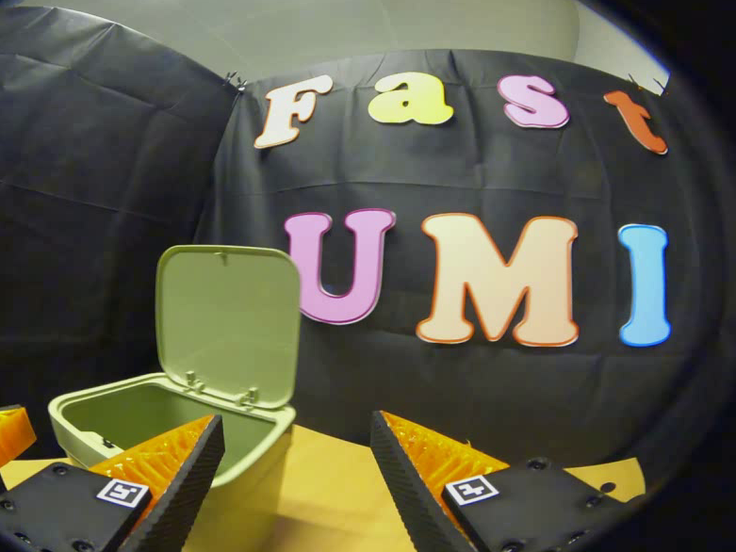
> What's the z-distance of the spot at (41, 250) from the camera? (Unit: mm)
472 mm.
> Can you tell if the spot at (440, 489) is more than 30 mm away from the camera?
Yes.
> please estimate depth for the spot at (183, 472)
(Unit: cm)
7 cm.
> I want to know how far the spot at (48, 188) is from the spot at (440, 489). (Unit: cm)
100 cm.
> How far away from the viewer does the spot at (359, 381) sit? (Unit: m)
0.72 m.
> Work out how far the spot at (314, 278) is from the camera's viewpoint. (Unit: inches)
31 in.
